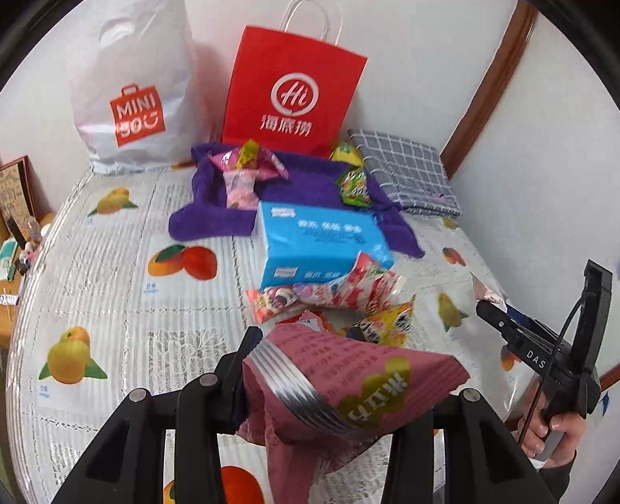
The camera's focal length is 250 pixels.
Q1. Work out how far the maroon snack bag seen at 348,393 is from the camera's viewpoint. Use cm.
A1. 5.5 cm

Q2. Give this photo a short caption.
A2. Grippers sorting snacks on a table

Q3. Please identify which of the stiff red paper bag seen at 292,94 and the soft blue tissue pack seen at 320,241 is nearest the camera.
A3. the soft blue tissue pack

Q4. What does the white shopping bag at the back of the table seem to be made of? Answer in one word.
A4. Plastic

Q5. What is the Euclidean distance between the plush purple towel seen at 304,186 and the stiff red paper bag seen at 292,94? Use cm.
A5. 17.4 cm

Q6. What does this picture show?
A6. A gripper holds a pink snack packet above a fruit-patterned tablecloth with other packets, a blue pack, a purple cloth and two shopping bags, while a hand holds a second gripper on the right.

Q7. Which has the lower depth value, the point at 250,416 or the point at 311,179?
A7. the point at 250,416

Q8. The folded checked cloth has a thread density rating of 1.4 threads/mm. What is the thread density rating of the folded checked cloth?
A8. 1.4 threads/mm

